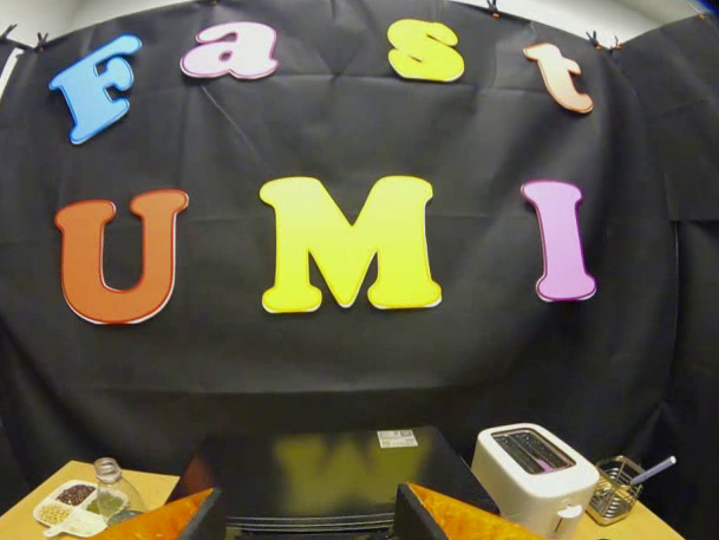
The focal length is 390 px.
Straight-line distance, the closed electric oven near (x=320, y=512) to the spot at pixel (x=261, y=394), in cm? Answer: roughly 42.1 centimetres
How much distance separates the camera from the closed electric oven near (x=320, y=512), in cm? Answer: Approximately 25.5 centimetres.
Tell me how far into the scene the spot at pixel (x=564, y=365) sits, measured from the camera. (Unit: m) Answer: It's roughly 0.730 metres from the lens.
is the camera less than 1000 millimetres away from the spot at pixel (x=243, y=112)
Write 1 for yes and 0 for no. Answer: 1
